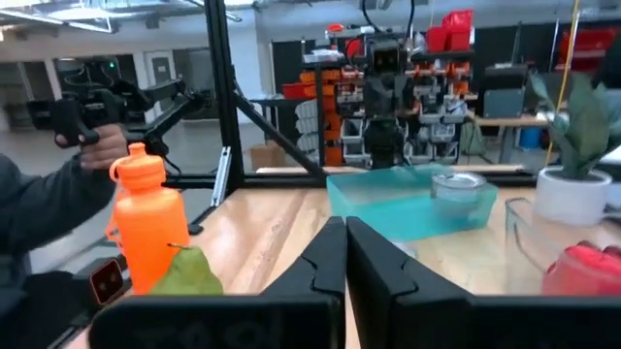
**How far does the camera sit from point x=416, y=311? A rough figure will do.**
The camera is 5 cm from point x=416, y=311.

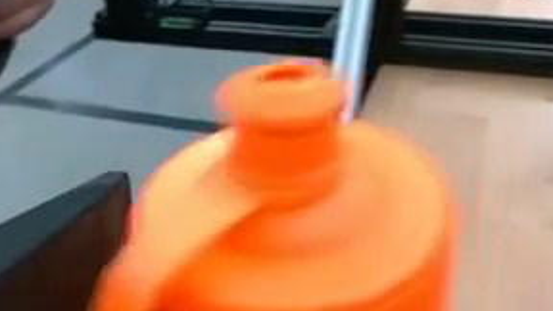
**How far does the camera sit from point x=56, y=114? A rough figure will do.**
The camera is 214 cm from point x=56, y=114.

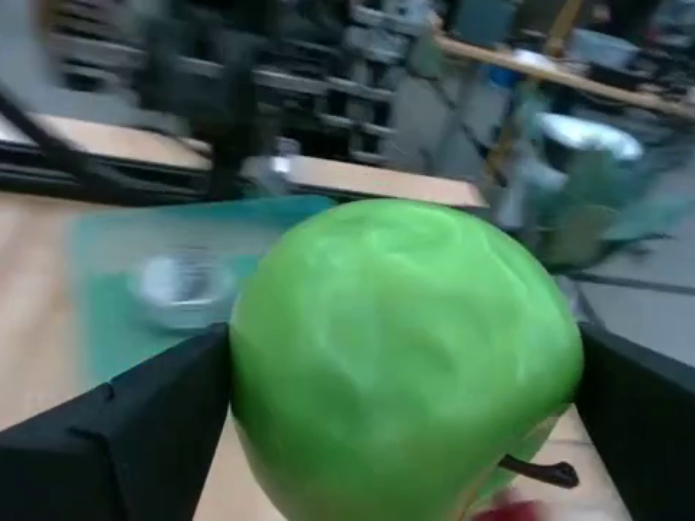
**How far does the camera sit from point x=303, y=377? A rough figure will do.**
The camera is 8 cm from point x=303, y=377.

